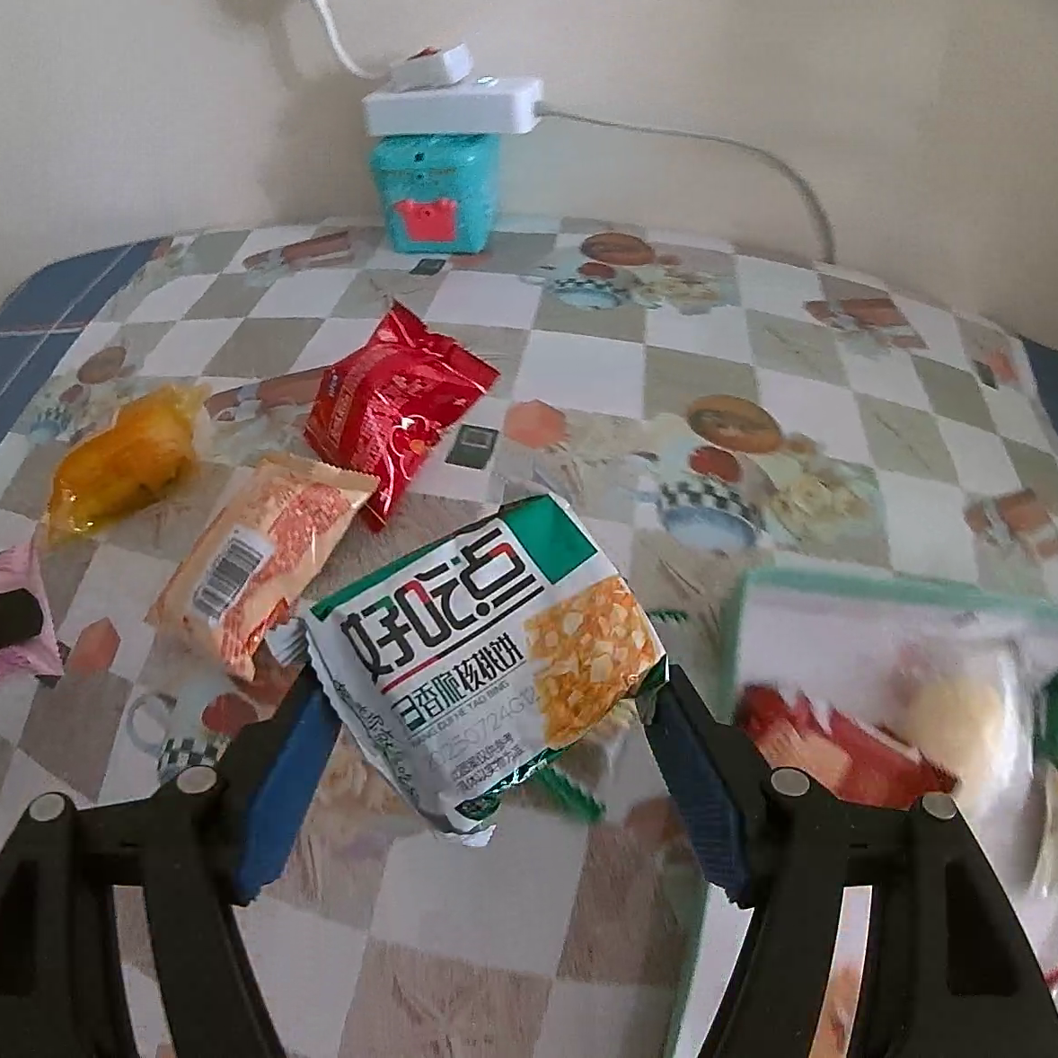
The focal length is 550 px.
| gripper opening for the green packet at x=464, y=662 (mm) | 60 |
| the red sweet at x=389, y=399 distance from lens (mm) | 224 |
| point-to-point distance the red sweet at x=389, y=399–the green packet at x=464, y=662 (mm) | 150 |
